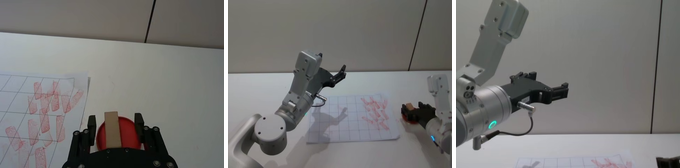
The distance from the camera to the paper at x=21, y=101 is 24 centimeters.
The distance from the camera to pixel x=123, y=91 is 26 centimeters.
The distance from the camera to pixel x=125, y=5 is 28 centimeters.
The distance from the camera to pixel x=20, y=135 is 21 centimeters.
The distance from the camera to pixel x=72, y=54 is 31 centimeters.
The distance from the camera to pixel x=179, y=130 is 22 centimeters.
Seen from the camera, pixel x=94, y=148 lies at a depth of 20 centimeters.
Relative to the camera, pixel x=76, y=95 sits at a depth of 25 centimeters.
